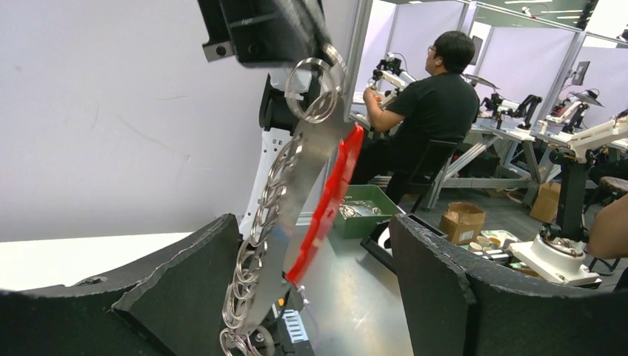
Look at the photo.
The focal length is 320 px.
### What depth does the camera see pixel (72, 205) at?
Estimated at 69.9 centimetres.

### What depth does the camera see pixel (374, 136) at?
Estimated at 228.3 centimetres.

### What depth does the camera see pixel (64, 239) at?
Estimated at 66.9 centimetres.

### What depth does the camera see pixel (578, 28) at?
Estimated at 325.8 centimetres.

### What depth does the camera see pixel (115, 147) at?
Estimated at 68.1 centimetres.

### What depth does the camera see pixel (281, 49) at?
Estimated at 16.6 centimetres.

